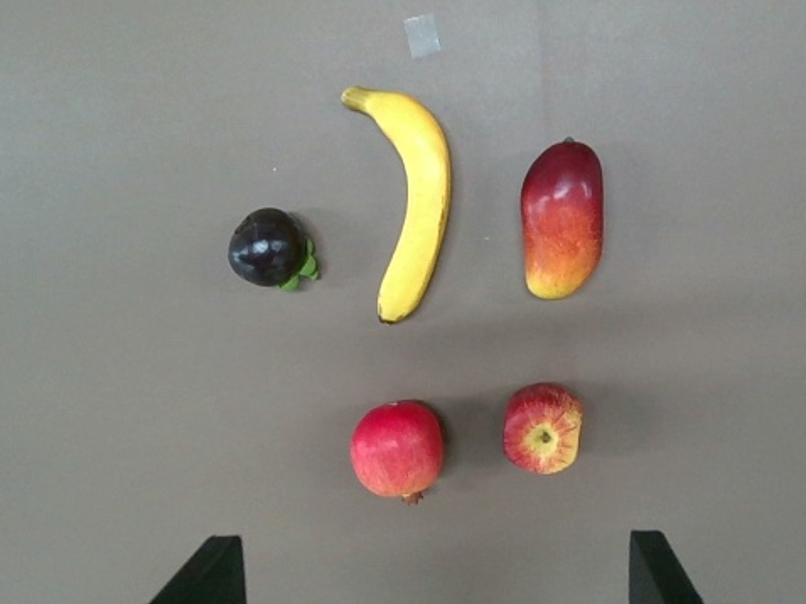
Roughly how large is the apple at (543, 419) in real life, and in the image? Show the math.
Physical size ≈ 7.0 cm
Opposite edges: (537, 471), (548, 384)
Apparent size = sqrt((548 - 537)^2 + (471 - 384)^2) = 88 px
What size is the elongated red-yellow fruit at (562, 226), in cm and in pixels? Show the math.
Physical size ≈ 11.8 cm
Opposite edges: (562, 142), (562, 297)
Apparent size = 297 - 142 = 155 px
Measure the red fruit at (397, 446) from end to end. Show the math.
Physical size ≈ 7.6 cm
Opposite edges: (397, 402), (397, 496)
Apparent size = 496 - 402 = 94 px
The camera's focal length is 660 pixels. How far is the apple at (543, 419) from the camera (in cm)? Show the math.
Distance from the camera = focal length * physical size / apparent size = 660 * 7.0 / 88 = 52.5 cm
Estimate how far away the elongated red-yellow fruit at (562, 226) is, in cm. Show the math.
Distance from the camera = focal length * physical size / apparent size = 660 * 11.8 / 155 = 50.2 cm
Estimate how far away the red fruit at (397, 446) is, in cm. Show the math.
Distance from the camera = focal length * physical size / apparent size = 660 * 7.6 / 94 = 53.4 cm
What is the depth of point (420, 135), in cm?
50.2
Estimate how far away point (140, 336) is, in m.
0.585
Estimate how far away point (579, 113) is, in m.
0.517
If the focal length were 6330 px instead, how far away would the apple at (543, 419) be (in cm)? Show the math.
Distance from the camera = focal length * physical size / apparent size = 6330 * 7.0 / 88 = 503.5 cm
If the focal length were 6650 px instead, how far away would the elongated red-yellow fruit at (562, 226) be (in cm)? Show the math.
Distance from the camera = focal length * physical size / apparent size = 6650 * 11.8 / 155 = 506.3 cm
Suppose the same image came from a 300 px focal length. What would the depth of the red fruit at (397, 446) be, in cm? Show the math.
Distance from the camera = focal length * physical size / apparent size = 300 * 7.6 / 94 = 24.3 cm
